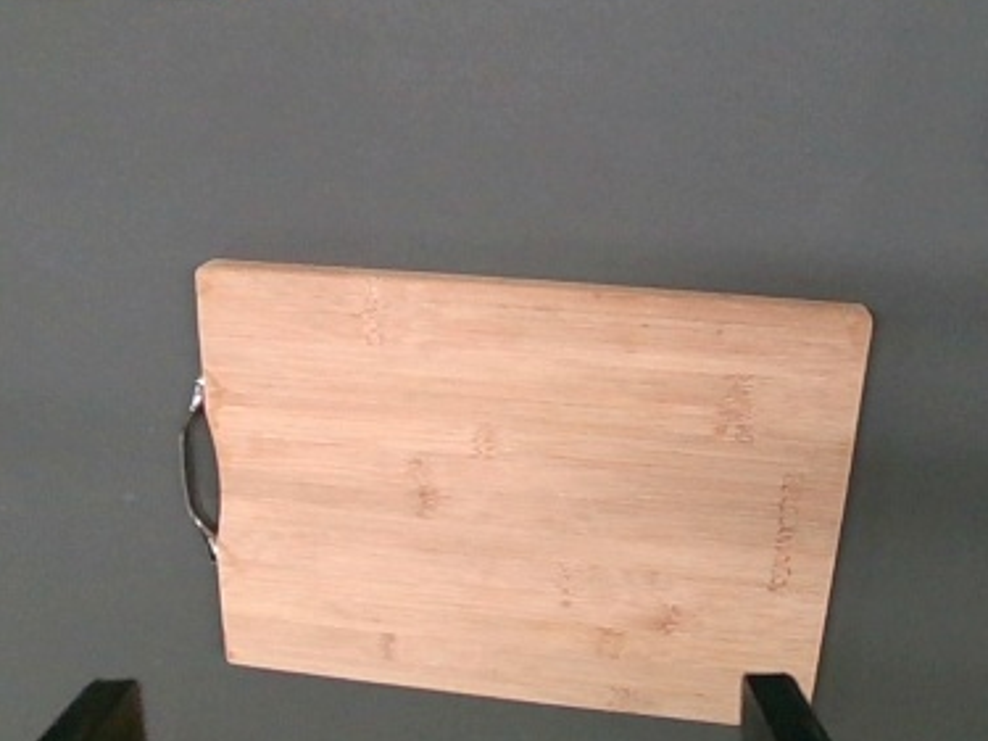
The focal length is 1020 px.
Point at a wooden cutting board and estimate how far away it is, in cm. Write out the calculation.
Pixel: (528, 489)
Opposite edges: (221, 472), (841, 518)
Span in the image = √((841 − 221)² + (518 − 472)²) = 622 px
True span ≈ 32.4 cm
Depth = focal length × true span / span in the image = 1020 × 32.4 / 622 = 53.1 cm
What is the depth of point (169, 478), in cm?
56.9
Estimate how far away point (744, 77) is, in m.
0.46
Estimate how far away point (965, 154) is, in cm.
45.6
